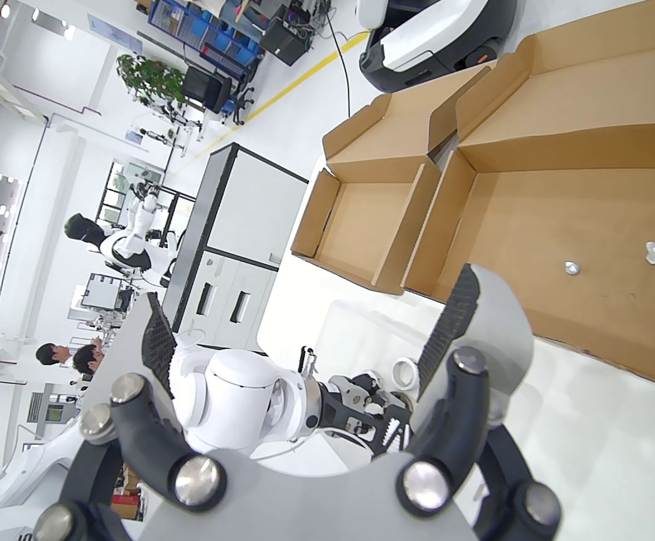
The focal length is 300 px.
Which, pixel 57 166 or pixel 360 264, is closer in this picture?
pixel 360 264

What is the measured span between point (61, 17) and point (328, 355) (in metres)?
5.84

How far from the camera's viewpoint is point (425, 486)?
0.172ft

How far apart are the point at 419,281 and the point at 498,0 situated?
1463mm

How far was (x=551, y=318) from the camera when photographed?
0.34m

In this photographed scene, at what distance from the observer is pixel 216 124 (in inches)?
178.02

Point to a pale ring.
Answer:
(405, 372)

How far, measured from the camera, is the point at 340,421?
0.32 metres

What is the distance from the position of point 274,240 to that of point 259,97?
11.917 feet

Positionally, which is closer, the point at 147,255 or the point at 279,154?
the point at 147,255

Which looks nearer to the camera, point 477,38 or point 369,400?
point 369,400

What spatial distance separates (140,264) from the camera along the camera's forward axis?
6.450ft

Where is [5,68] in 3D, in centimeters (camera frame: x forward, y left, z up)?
(406.8, 493.2, 311.1)

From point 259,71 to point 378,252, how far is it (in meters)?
4.69

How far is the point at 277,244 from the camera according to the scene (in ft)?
3.78

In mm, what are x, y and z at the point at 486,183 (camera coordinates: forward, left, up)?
(449, -231, 127)

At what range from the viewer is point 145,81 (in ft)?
15.00

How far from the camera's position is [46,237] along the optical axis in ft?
15.89
